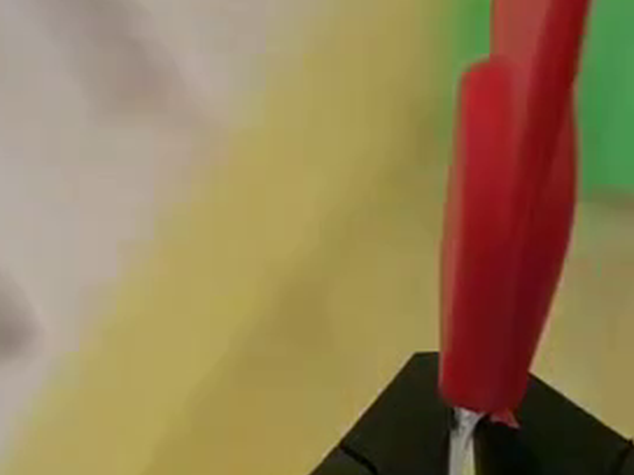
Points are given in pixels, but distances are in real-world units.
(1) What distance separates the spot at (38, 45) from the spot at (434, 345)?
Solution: 6.0 inches
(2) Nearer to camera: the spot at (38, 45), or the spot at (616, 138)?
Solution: the spot at (616, 138)
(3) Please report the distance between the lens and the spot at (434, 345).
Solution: 7.6 inches
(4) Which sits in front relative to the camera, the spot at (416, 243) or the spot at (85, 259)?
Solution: the spot at (416, 243)
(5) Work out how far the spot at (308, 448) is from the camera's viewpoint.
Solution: 8.3 inches
